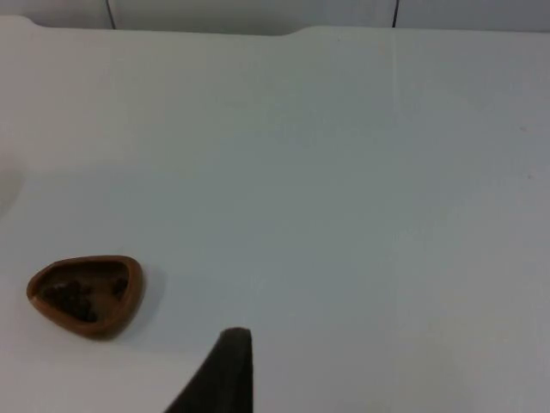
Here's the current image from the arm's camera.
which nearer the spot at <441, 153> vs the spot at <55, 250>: spot at <55, 250>
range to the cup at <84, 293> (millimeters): 446
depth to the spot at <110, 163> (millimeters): 557
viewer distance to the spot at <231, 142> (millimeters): 576
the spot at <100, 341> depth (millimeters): 424
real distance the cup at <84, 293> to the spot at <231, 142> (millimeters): 228
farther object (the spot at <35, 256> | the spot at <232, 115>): spot at <232, 115>
